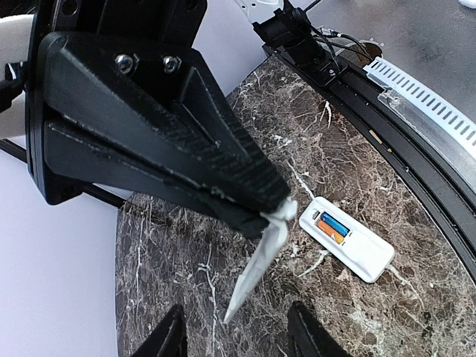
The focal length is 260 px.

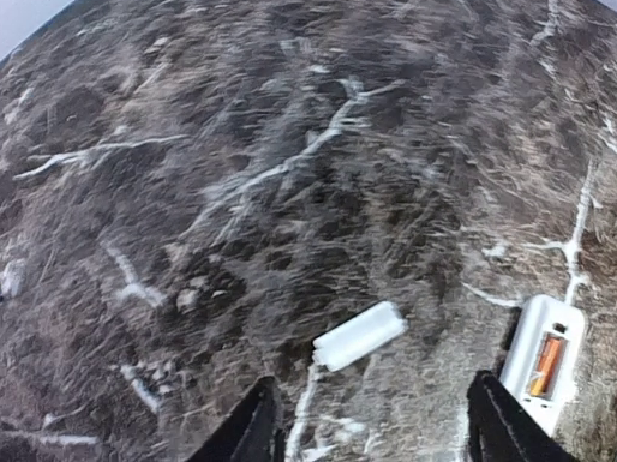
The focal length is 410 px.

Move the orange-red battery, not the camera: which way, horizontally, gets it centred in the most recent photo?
left
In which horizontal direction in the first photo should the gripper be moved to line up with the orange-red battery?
right
